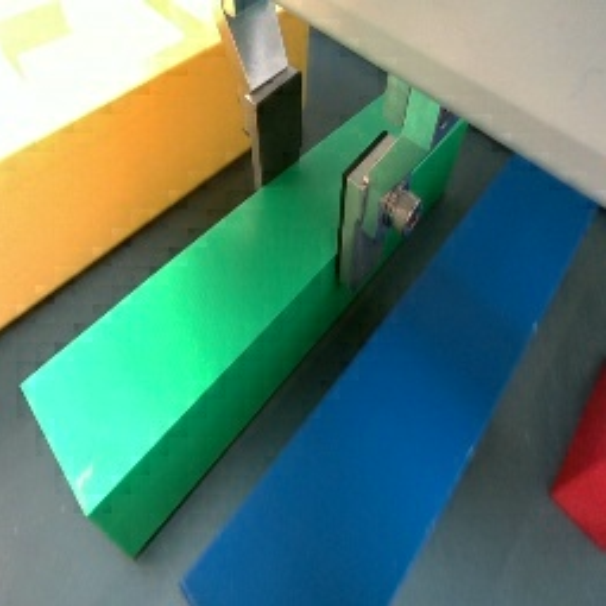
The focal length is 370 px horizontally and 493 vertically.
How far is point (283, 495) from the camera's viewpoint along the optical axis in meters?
0.093

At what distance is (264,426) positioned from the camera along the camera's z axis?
0.458ft

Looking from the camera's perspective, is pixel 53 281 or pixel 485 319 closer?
pixel 485 319

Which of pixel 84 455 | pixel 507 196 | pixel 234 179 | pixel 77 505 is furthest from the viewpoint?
pixel 234 179

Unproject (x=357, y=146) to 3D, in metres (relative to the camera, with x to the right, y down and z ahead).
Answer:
(0.027, -0.057, 0.181)

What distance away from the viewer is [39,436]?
13.2 centimetres

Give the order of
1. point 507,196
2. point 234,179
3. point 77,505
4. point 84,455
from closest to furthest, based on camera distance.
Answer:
point 84,455, point 77,505, point 507,196, point 234,179

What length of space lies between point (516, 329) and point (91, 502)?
13.3 centimetres

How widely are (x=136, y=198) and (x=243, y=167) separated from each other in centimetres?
6.2

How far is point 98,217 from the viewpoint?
159 millimetres

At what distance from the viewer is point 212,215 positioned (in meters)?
0.189

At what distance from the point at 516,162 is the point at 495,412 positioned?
8.4cm

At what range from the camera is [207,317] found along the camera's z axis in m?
0.127

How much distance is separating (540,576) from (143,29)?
230mm

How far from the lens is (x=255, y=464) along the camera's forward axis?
0.435 ft

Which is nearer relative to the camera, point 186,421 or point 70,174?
point 186,421

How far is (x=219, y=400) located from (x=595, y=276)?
18.9 centimetres

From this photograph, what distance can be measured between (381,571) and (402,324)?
55mm

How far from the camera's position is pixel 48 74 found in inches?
5.74

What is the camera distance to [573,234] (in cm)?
14.6

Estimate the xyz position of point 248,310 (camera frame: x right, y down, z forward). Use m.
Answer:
(-0.019, 0.002, 0.130)

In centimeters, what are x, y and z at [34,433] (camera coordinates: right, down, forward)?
(-9.8, 3.6, 13.2)

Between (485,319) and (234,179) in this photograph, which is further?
(234,179)
